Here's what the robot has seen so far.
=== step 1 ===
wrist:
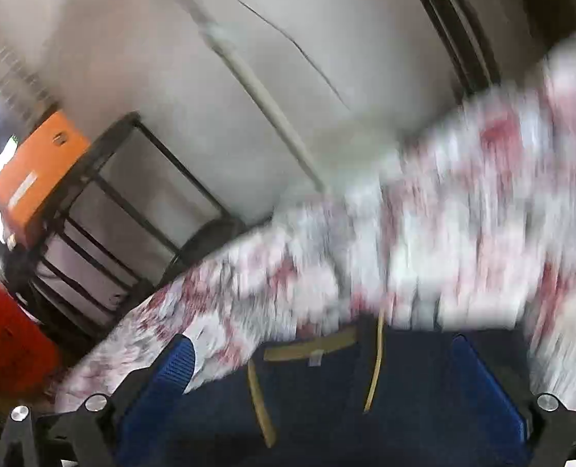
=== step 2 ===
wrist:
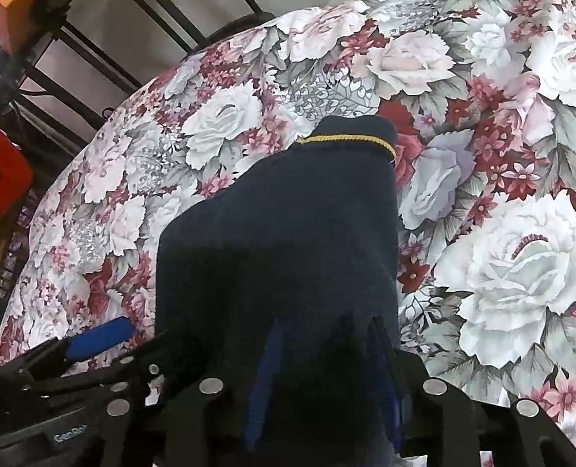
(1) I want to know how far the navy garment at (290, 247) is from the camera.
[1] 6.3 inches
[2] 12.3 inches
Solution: [1]
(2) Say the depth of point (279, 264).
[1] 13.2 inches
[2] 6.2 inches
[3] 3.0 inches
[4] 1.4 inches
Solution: [2]
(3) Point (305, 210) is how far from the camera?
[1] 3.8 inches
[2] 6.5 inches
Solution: [2]
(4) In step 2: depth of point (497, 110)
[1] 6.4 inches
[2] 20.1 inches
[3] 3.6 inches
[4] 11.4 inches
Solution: [1]
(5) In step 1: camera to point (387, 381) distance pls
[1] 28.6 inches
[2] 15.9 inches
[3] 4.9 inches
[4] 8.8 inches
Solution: [4]
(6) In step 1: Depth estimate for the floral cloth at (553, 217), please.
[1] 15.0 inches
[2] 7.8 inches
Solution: [2]
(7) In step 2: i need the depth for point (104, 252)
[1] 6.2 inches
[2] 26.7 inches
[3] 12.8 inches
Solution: [3]
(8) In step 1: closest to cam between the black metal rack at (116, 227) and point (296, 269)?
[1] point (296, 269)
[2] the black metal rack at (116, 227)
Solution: [1]
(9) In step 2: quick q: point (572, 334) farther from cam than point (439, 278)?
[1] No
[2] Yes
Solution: [1]
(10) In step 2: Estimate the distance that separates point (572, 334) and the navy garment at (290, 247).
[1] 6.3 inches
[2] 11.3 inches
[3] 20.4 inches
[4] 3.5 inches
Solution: [1]
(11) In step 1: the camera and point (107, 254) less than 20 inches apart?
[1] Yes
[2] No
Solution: [2]
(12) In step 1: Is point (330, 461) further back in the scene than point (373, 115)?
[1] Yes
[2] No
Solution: [2]
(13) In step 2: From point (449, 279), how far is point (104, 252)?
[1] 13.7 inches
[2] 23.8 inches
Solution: [1]
